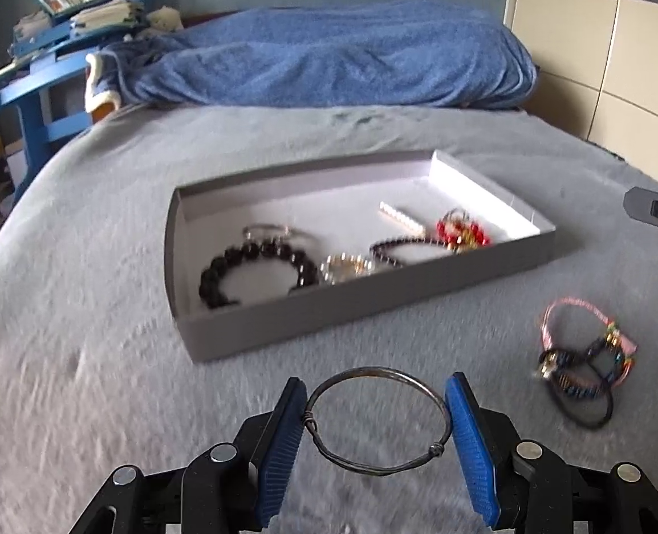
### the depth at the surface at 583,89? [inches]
45.4 inches

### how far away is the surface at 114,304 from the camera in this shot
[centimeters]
22.9 centimeters

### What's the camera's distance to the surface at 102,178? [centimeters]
44.1 centimeters

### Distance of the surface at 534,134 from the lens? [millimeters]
725 millimeters

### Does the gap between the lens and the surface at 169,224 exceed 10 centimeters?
yes

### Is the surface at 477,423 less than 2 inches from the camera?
no

